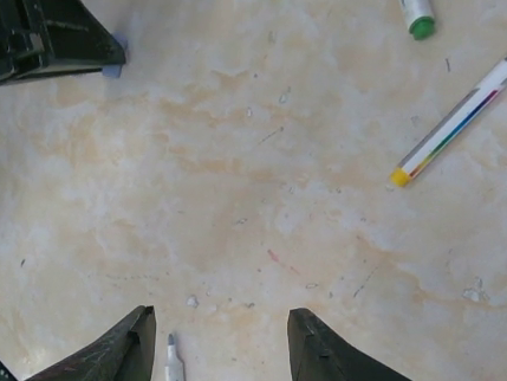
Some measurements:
[INFO] tool tip to the yellow cap at 398,176: 14.4 cm
[INFO] the white pen at 176,369 left/right from fingers: left by 3.6 cm
[INFO] the white pen at 176,369 approach depth from fingertips: 6.2 cm
